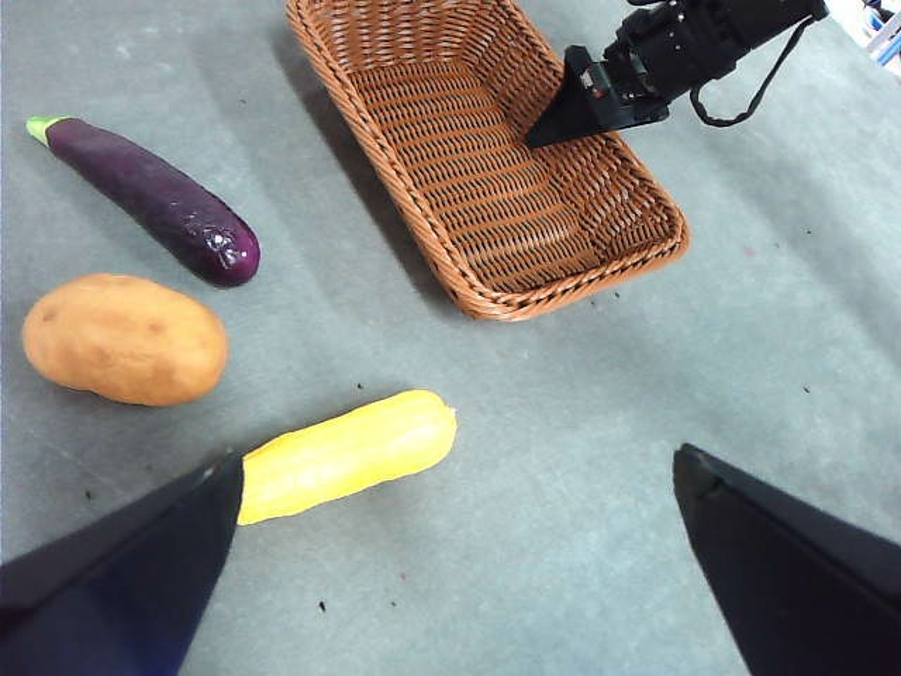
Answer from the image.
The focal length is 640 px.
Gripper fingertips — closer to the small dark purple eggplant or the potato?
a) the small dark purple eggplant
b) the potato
b)
